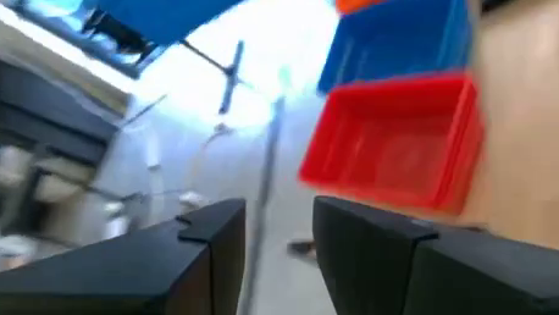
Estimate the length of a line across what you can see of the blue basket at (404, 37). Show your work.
True span ≈ 15.4 cm
Opposite edges: (332, 44), (469, 19)
Span in pixels = sqrt((469 - 332)^2 + (44 - 19)^2) = 139 px
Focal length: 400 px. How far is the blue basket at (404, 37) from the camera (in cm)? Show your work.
Distance = focal length * true span / span in pixels = 400 * 15.4 / 139 = 44.3 cm
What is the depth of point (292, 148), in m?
2.239
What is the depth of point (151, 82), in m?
5.016
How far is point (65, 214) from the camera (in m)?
4.407
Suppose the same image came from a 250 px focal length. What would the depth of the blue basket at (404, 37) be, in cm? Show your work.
Distance = focal length * true span / span in pixels = 250 * 15.4 / 139 = 27.7 cm
